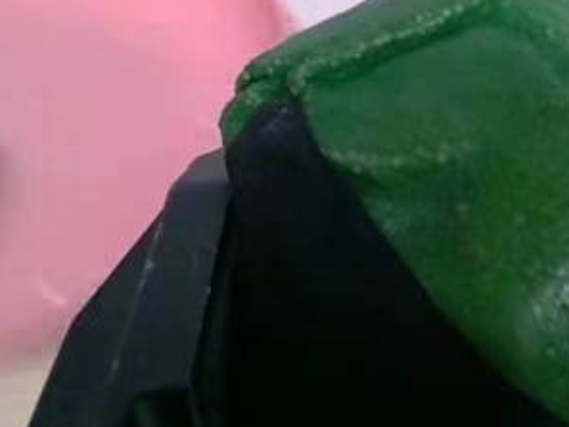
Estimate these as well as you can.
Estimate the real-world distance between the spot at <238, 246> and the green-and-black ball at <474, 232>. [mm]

roughly 22 mm

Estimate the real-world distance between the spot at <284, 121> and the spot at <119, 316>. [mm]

roughly 21 mm

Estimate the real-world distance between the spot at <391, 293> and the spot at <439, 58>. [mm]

roughly 22 mm

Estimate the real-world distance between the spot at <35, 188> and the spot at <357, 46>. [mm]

roughly 163 mm

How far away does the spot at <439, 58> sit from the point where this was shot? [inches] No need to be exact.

It's roughly 3 in from the lens.

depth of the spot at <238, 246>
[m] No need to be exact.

It's roughly 0.07 m from the lens.

